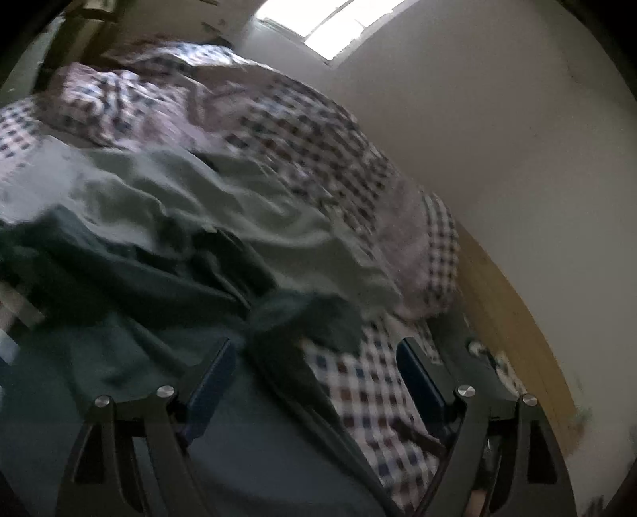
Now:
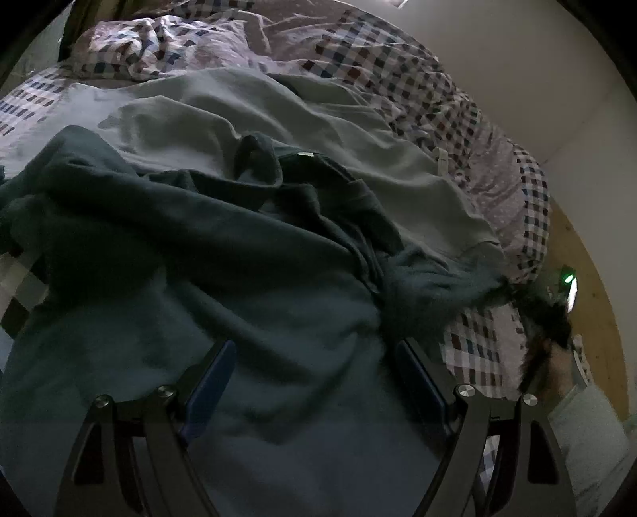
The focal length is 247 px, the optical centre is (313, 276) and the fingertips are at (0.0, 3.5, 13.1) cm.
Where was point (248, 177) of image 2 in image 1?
[168, 248]
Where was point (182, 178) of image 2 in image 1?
[128, 250]
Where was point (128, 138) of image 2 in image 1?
[91, 211]
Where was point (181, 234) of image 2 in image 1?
[128, 289]
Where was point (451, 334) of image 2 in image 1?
[337, 362]
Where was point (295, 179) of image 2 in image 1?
[200, 248]
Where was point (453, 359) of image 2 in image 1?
[339, 382]
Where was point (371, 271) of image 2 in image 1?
[252, 313]
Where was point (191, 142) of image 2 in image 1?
[133, 217]
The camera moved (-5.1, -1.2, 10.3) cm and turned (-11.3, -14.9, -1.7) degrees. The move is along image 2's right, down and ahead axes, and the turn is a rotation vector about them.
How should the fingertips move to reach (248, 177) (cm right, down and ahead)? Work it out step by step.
In image 1: (168, 248)
Lens distortion: too large to triangulate
Estimated depth ≈ 19.8 cm
Right of the camera ≈ -5.7 cm
Down from the camera ≈ -8.6 cm
Offset = (right, down, depth) - fingertips = (-5.7, -8.6, 19.8) - (0.0, 3.5, 13.1) = (-5.7, -12.1, 6.7) cm
Is that point where the fingertips would close? no
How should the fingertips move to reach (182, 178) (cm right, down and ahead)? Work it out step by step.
In image 1: (128, 250)
Lens distortion: too large to triangulate
Estimated depth ≈ 14.6 cm
Right of the camera ≈ -9.2 cm
Down from the camera ≈ -6.9 cm
Offset = (right, down, depth) - fingertips = (-9.2, -6.9, 14.6) - (0.0, 3.5, 13.1) = (-9.2, -10.4, 1.5) cm
Is that point where the fingertips would close? no
